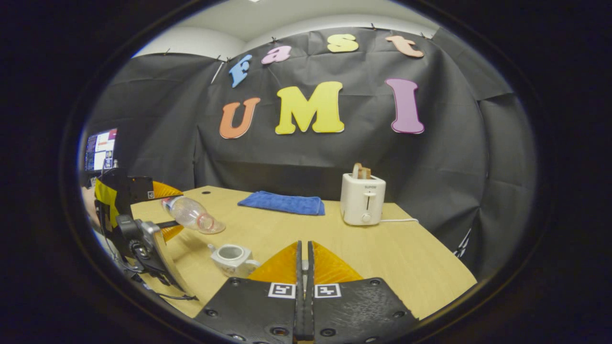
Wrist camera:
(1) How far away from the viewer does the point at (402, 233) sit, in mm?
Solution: 396 mm
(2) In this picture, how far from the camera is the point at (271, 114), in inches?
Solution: 31.6 in
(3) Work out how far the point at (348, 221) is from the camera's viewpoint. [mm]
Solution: 483 mm
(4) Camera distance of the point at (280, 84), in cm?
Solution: 74.5 cm
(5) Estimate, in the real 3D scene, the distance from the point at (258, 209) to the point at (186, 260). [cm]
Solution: 40.5 cm
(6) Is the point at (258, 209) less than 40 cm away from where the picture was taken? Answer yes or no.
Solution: no
